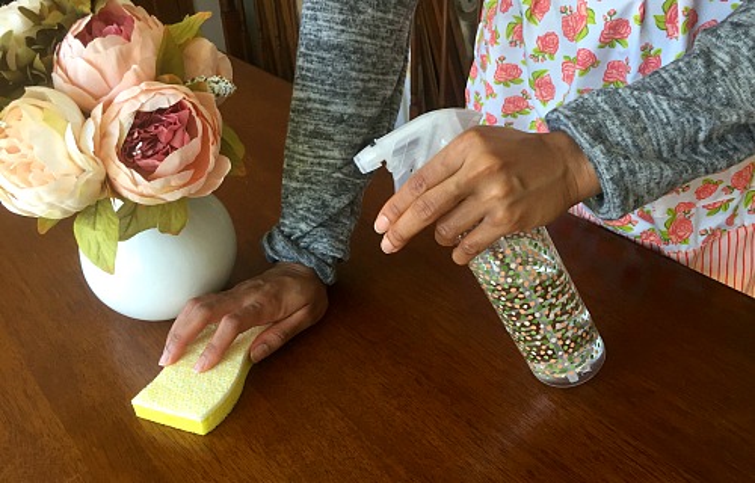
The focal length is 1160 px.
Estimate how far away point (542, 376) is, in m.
0.832
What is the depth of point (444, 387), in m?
0.834
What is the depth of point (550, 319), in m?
0.813
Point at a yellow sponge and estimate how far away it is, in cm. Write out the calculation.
Location: (197, 388)
Edges: (144, 418), (263, 329)
Span in pixels = √((263 - 144)² + (418 - 329)²) = 149 px
True span ≈ 10.6 cm
Depth = focal length × true span / span in pixels = 1160 × 10.6 / 149 = 82.5 cm
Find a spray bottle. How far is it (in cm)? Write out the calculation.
Location: (508, 263)
Edges: (405, 124), (589, 378)
Span in pixels = √((589 - 405)² + (378 - 124)²) = 314 px
True span ≈ 21.8 cm
Depth = focal length × true span / span in pixels = 1160 × 21.8 / 314 = 80.5 cm
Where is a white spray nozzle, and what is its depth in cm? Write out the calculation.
Location: (416, 142)
Edges: (360, 169), (477, 112)
Span in pixels = √((477 - 360)² + (169 - 112)²) = 130 px
True span ≈ 8.7 cm
Depth = focal length × true span / span in pixels = 1160 × 8.7 / 130 = 77.6 cm
